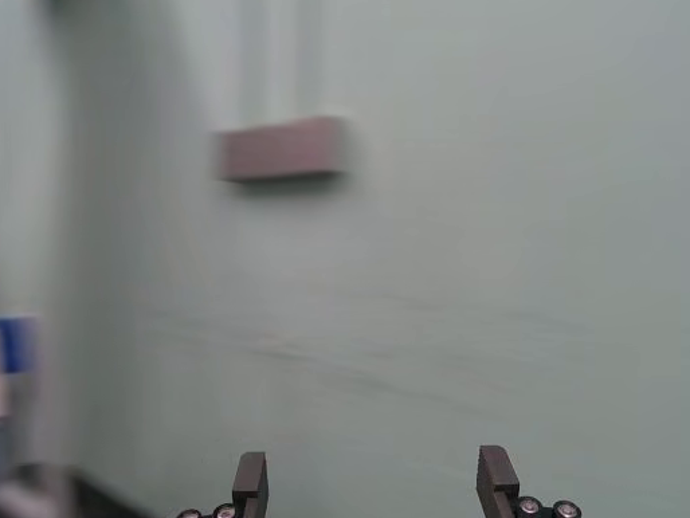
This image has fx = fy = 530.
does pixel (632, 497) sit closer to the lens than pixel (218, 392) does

Yes

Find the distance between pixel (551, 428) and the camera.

648 millimeters

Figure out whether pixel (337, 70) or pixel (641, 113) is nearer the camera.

Pixel (641, 113)

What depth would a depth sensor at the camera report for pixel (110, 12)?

1230 millimeters

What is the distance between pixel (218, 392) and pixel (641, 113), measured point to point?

840 millimeters

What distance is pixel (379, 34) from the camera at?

795 millimeters

